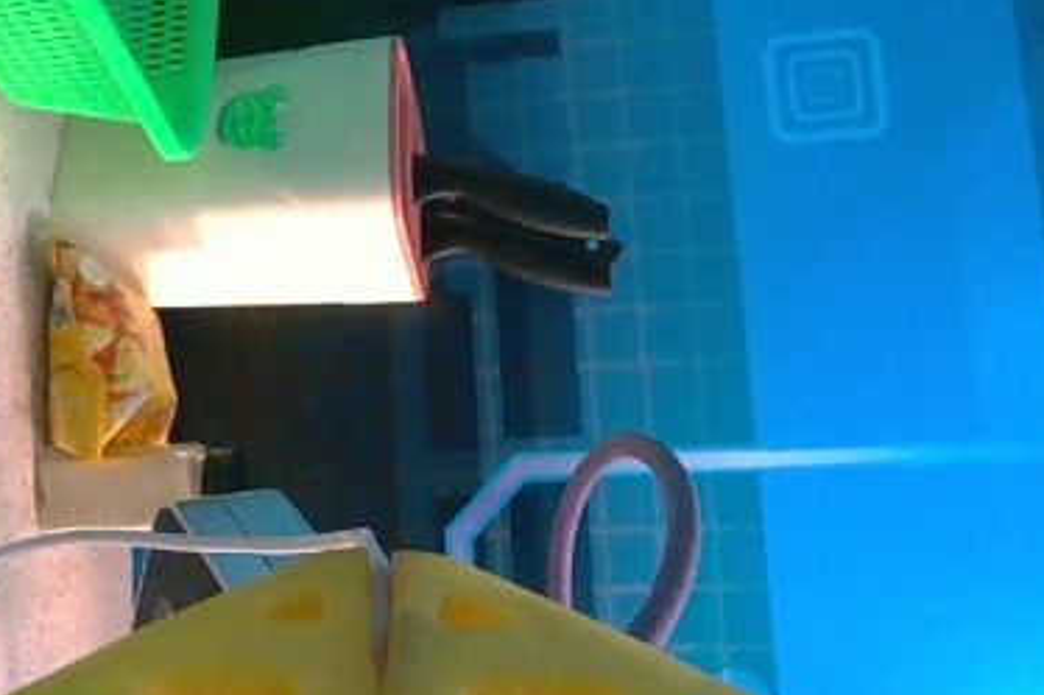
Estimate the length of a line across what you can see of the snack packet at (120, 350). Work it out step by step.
Actual size ~ 6.3 cm
Endpoints: (48, 350), (163, 350)
Size in pixels = 163 - 48 = 115 px
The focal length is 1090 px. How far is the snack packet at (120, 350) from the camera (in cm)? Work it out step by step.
Distance from the camera = focal length * actual size / size in pixels = 1090 * 6.3 / 115 = 59.7 cm
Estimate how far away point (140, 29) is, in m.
0.622
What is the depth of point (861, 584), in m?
0.684
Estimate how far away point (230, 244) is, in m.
0.624
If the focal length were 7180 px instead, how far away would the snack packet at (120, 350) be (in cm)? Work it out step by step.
Distance from the camera = focal length * actual size / size in pixels = 7180 * 6.3 / 115 = 393.3 cm
